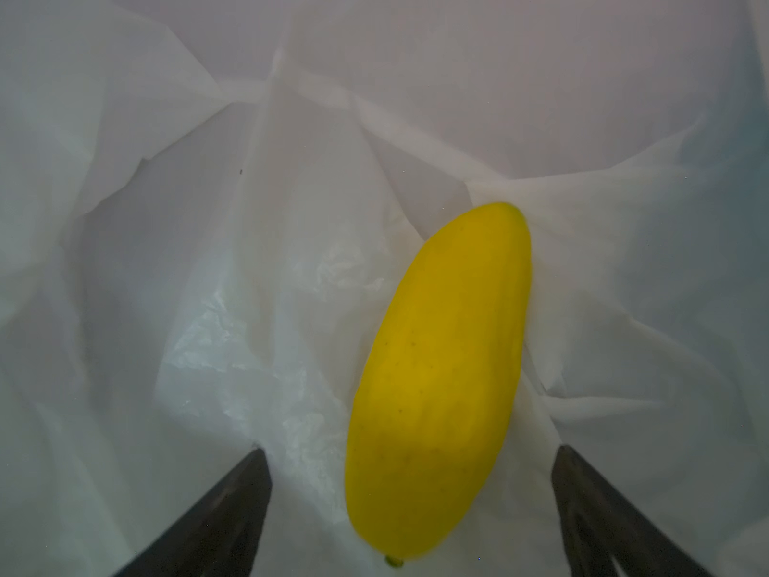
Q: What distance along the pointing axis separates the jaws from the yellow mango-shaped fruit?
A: About 2.8cm.
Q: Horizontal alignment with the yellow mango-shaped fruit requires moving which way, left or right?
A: From what I can see, right.
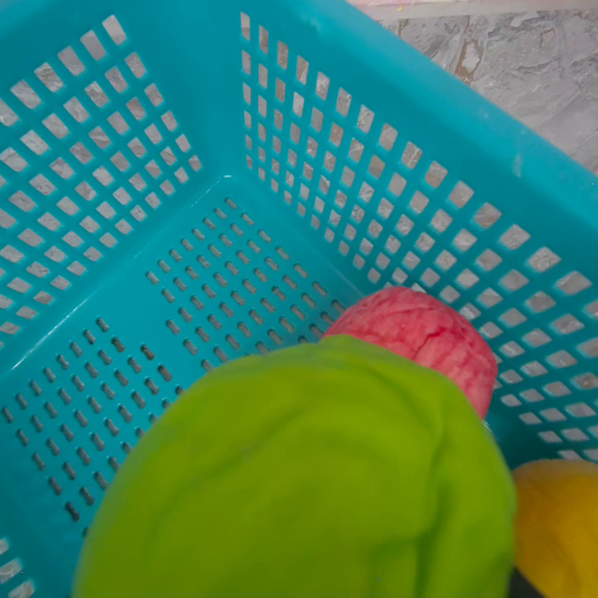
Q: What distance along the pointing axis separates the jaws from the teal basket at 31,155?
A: About 8.9cm.
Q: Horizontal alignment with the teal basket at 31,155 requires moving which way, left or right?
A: From what I can see, left.
